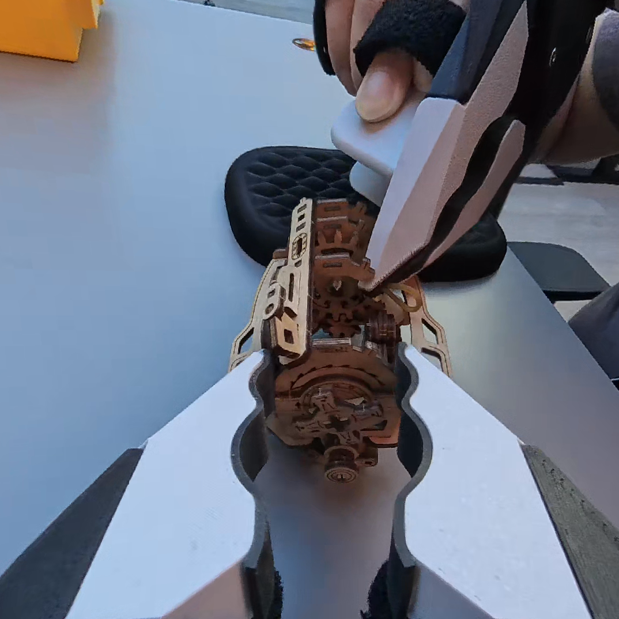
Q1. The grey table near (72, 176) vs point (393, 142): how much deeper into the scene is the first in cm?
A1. 12.9 cm.

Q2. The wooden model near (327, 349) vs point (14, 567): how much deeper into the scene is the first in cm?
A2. 6.7 cm.

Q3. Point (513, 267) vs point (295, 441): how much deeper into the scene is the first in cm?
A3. 16.8 cm.

